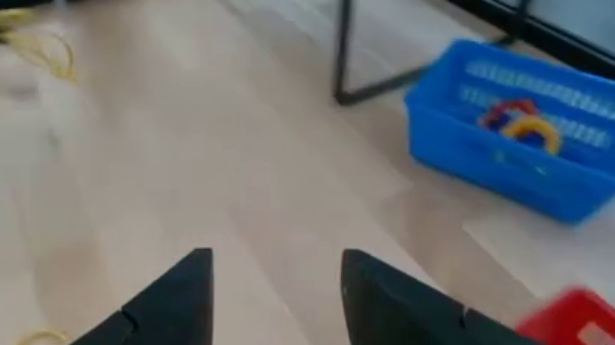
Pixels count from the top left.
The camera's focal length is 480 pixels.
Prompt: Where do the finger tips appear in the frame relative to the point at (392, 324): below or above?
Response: above

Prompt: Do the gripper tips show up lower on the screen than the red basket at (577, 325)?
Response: no

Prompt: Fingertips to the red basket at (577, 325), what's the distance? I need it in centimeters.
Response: roughly 21.8 centimeters

